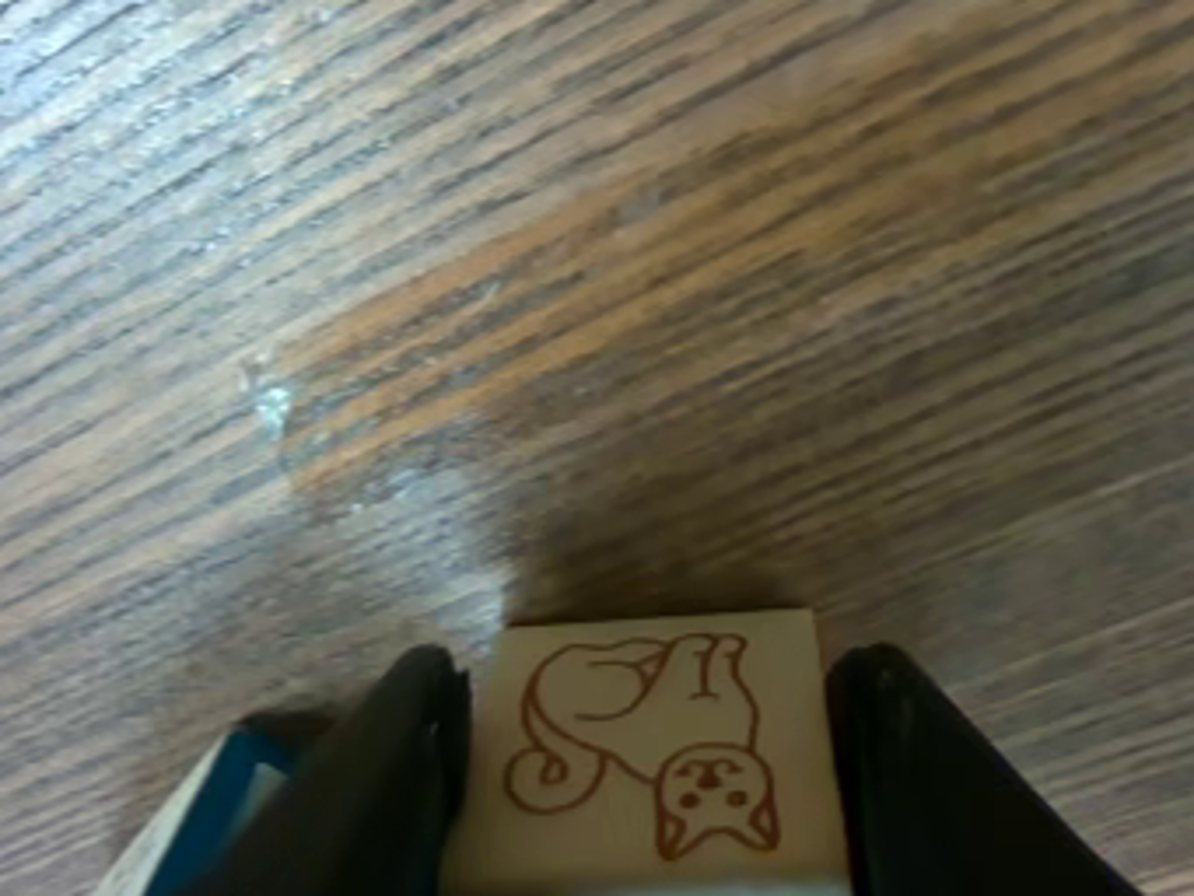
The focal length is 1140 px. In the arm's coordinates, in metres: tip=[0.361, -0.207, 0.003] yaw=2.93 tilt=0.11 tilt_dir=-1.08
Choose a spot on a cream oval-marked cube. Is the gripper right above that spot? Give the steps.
Cream oval-marked cube: at (653, 820)
Where the gripper would land: (651, 706)
Gap right in the picture: about 0.002 m
Gap up in the picture: about 0.002 m
Picture right, in the arm's axes = (cos(yaw), sin(yaw)) = (cos(2.93), sin(2.93)) = (-0.978, 0.210)
Picture up, in the arm's axes = (-sin(yaw), cos(yaw)) = (-0.210, -0.978)
Move = gap right * picture right + gap up * picture up = 0.002 * (-0.978, 0.210) + 0.002 * (-0.210, -0.978) = (-0.002, -0.002) m
Goal = tip + move = (0.361, -0.207) + (-0.002, -0.002) = (0.359, -0.209) m
Distance to move = sqrt((-0.002)^2 + (-0.002)^2) = 0.003 m
Lined up (within 0.02 m)? 0.003 < 0.02, so yes
